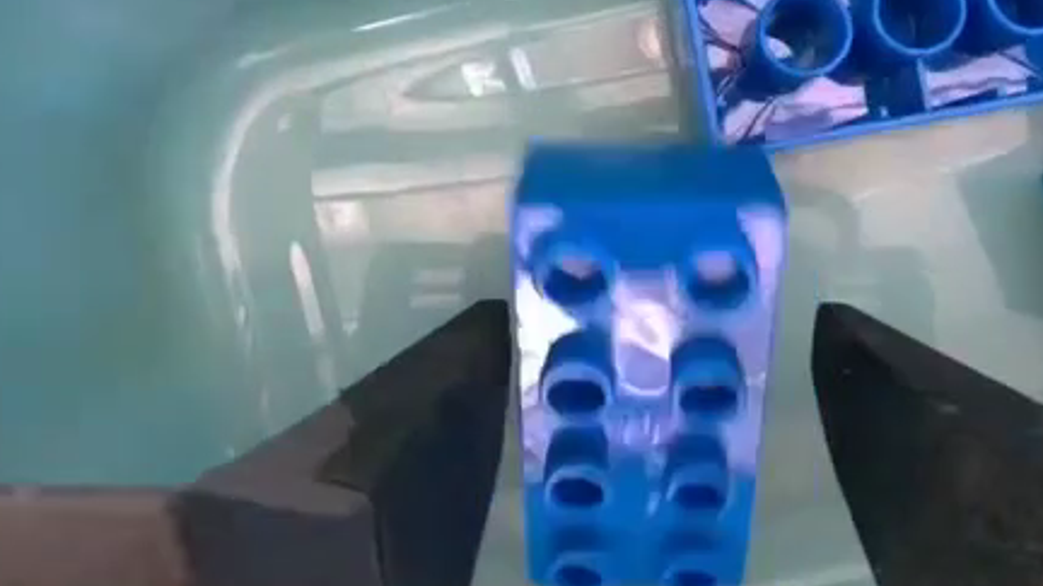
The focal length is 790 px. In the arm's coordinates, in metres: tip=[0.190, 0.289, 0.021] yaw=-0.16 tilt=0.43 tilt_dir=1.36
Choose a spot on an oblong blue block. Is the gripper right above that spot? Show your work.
Oblong blue block: at (643, 471)
Where the gripper would land: (661, 347)
Gap right in the picture ≈ -0.004 m
Gap up in the picture ≈ -0.013 m
Picture right, in the arm's axes = (cos(yaw), sin(yaw)) = (cos(-0.16), sin(-0.16)) = (0.987, -0.159)
Picture up, in the arm's axes = (-sin(yaw), cos(yaw)) = (0.159, 0.987)
Move = gap right × picture right + gap up × picture up = -0.004 × (0.987, -0.159) + (-0.013) × (0.159, 0.987) = (-0.006, -0.012) m
Goal = tip + move = (0.190, 0.289) + (-0.006, -0.012) = (0.184, 0.277) m
Distance to move = √((-0.006)² + (-0.012)²) = 0.013 m
Lined up (within 0.02 m)? 0.013 < 0.02, so yes
